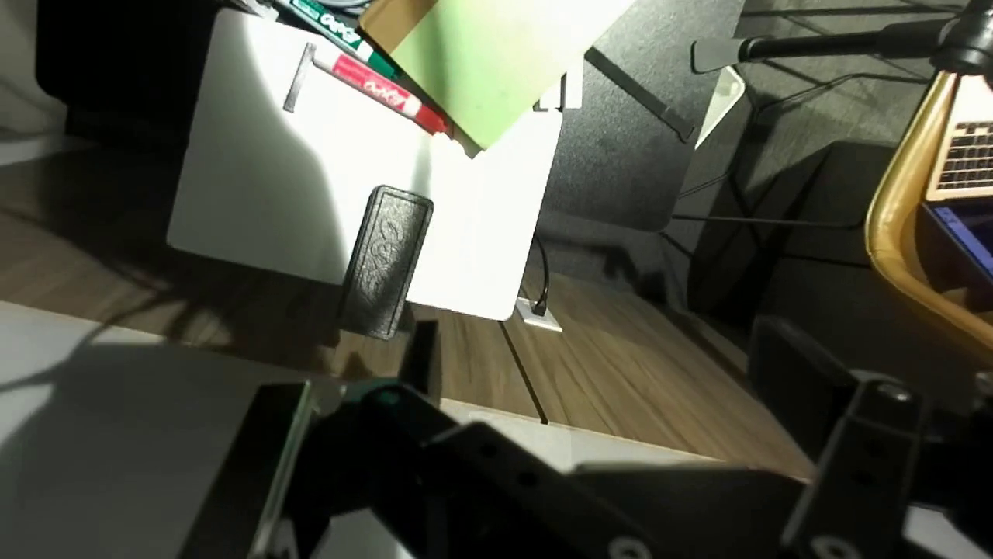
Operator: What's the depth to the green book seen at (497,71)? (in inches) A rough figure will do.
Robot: 18 inches.
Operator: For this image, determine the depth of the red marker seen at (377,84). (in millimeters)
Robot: 468 millimeters.
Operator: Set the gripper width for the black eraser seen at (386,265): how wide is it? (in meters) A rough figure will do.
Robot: 0.05 meters.
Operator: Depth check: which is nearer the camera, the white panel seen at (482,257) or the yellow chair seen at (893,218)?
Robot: The white panel.
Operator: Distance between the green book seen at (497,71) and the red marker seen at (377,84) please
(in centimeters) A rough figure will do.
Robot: 10 centimeters.
